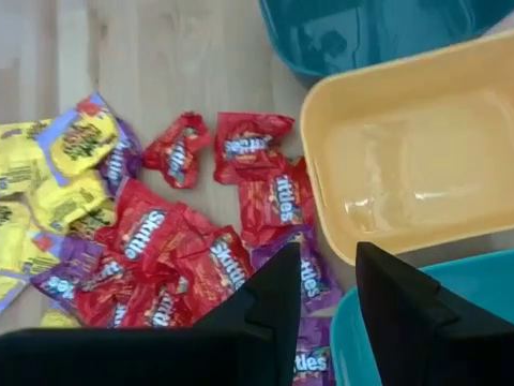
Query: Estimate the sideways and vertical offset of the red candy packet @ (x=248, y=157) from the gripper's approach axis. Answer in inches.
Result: Move 2 inches to the left and 1 inch down.
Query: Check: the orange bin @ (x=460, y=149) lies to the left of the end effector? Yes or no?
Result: no
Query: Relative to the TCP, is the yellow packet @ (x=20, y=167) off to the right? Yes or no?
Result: no
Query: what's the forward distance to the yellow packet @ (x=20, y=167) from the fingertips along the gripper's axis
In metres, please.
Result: Something like 0.24 metres.
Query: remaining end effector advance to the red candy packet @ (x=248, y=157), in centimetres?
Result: 22 centimetres.
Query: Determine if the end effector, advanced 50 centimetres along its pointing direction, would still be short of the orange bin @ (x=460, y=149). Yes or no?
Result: no
